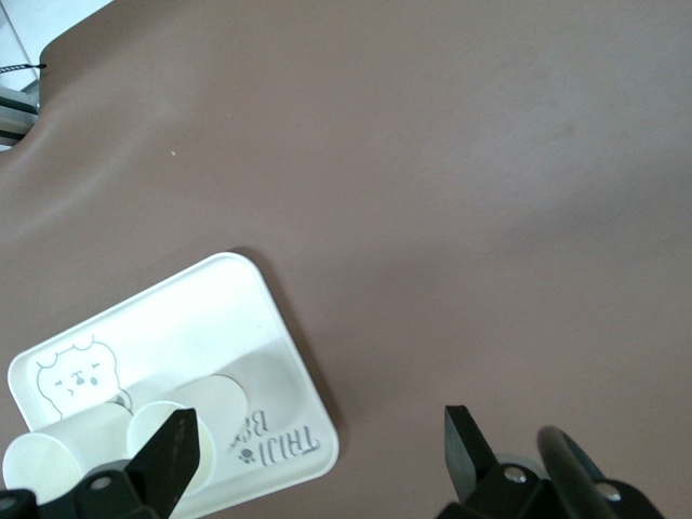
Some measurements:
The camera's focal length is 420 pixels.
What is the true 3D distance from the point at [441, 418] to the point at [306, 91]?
Approximately 30.3 cm.
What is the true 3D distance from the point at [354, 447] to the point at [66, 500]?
Approximately 30.8 cm.
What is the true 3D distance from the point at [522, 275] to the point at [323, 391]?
Approximately 19.9 cm.
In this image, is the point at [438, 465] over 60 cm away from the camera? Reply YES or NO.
NO.
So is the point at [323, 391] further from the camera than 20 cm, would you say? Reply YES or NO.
YES.
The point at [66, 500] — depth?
Approximately 10.1 cm.
